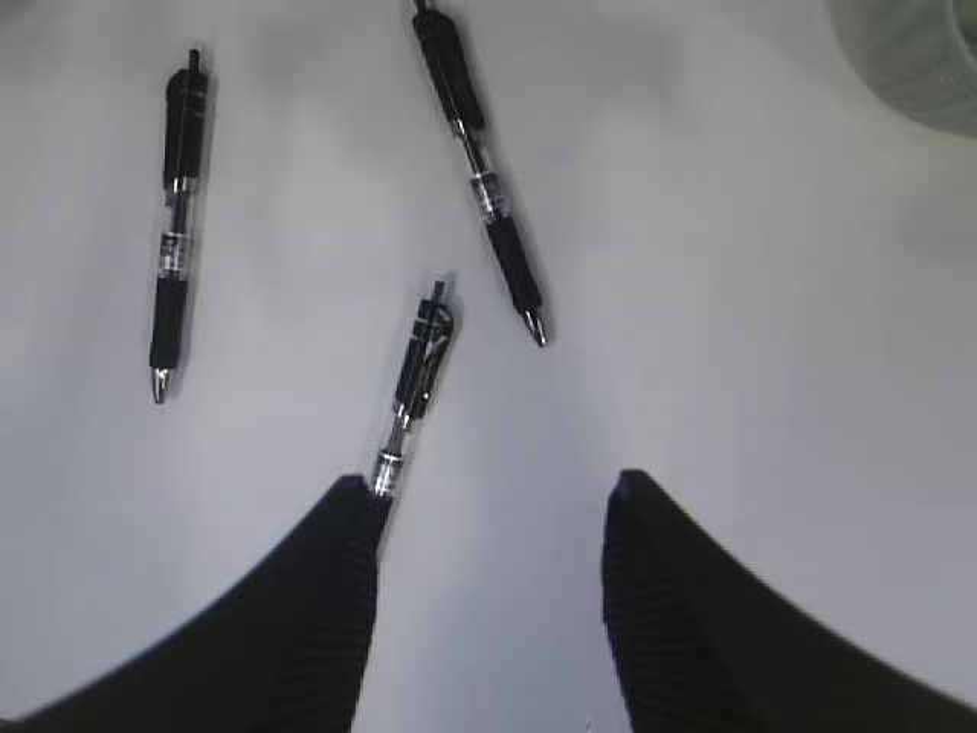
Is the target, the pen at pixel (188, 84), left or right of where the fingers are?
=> Left.
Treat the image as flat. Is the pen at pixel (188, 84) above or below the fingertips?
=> Above.
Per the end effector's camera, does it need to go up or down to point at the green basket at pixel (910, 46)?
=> Up.
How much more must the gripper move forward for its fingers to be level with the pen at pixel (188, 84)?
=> 8.9 in.
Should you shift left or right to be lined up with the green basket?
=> Right.
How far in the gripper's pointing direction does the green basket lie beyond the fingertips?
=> 5.6 in.
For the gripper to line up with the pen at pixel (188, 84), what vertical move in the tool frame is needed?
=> 1.6 in up.
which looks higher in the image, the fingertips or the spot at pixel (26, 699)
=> The fingertips.
